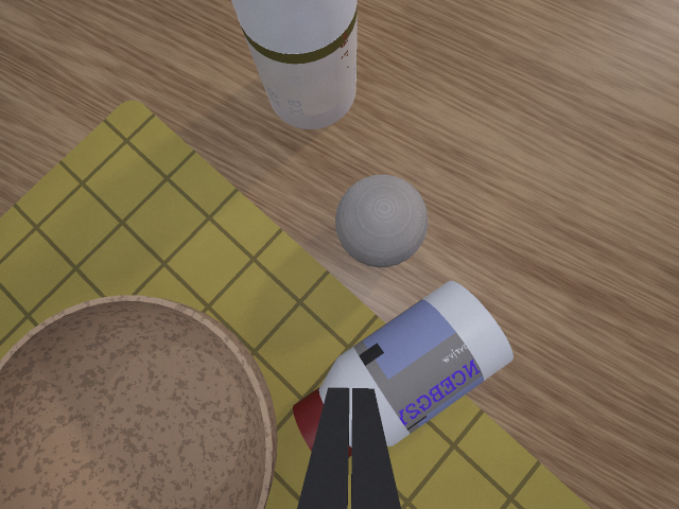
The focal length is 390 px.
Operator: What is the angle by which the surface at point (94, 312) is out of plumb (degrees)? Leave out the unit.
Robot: 6
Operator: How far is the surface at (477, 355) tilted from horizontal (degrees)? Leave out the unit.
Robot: 21
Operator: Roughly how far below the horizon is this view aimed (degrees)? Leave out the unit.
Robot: 80
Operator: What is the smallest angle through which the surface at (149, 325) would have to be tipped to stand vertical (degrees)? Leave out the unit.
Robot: 36
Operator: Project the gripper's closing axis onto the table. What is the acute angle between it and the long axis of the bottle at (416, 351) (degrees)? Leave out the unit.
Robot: 35
